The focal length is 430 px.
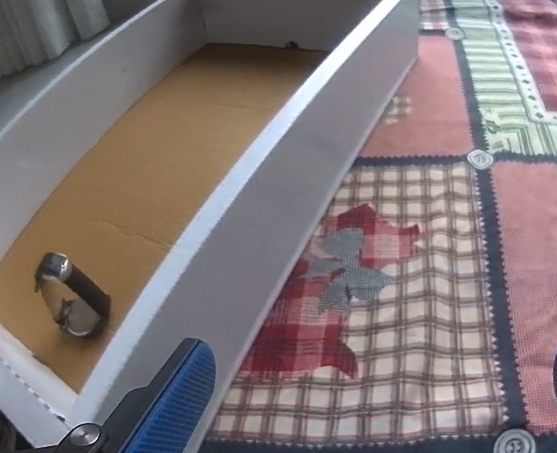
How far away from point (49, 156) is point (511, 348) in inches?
18.48

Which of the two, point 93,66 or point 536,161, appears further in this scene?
point 93,66

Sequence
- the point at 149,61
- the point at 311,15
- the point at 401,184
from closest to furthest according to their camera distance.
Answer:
the point at 401,184
the point at 311,15
the point at 149,61

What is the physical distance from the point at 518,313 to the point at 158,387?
23.3 cm

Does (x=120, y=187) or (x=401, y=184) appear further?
(x=120, y=187)

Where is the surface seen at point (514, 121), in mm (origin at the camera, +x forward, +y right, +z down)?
(354, 218, -101)

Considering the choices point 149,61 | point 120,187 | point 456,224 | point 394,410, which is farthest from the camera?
point 149,61

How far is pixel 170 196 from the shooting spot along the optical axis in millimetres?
386

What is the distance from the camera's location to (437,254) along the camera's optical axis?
0.916 feet

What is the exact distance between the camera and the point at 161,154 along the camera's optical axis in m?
0.432

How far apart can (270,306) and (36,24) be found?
81.4 centimetres

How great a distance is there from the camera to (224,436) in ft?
0.781

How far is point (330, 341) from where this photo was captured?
10.39 inches

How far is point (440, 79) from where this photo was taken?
1.382 ft

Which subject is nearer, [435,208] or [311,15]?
[435,208]

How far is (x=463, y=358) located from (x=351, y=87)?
21.0 centimetres

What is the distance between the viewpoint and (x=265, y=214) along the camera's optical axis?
0.835 ft

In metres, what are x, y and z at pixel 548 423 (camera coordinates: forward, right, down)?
(0.185, 0.142, 0.112)

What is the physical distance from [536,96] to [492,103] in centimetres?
5.4

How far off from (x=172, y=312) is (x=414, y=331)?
0.141m

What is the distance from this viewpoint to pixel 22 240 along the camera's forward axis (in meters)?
0.405

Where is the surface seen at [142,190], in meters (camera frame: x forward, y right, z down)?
(0.401, -0.132, -0.033)

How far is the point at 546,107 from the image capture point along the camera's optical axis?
36.0cm
